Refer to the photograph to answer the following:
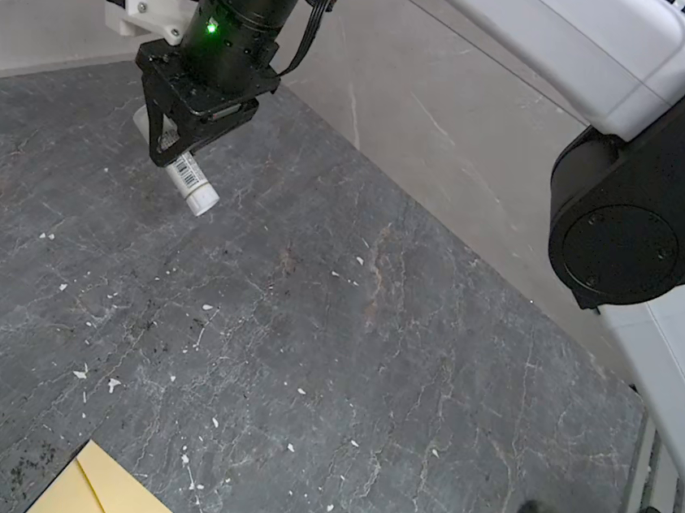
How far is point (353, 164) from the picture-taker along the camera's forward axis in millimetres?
756

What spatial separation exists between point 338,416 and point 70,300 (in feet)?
0.779

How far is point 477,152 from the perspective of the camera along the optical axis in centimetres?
77.1

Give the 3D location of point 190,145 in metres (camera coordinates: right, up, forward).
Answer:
(-0.114, 0.077, 0.387)

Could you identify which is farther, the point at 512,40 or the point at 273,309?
the point at 273,309

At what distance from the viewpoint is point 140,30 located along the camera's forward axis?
407mm

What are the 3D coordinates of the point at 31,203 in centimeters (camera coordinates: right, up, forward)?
(-27.8, 4.5, 44.3)

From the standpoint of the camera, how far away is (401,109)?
0.803 m

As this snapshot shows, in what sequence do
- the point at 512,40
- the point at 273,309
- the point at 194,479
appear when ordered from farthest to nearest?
1. the point at 273,309
2. the point at 194,479
3. the point at 512,40

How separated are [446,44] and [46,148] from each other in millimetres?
517

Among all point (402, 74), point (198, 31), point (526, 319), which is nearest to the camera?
point (198, 31)

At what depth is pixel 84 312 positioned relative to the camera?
0.405 meters

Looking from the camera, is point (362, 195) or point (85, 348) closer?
point (85, 348)

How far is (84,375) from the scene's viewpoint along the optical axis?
37.3cm

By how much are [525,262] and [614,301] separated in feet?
1.518

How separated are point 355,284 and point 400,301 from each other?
0.054 meters

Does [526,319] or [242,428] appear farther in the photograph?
[526,319]

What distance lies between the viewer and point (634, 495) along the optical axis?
0.587 m

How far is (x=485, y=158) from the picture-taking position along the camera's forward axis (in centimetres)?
76.9

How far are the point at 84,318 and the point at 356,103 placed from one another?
553mm

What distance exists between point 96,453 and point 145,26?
28.7cm

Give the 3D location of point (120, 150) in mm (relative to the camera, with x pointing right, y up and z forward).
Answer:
(-238, 107, 545)

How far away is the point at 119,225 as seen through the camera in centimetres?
47.9
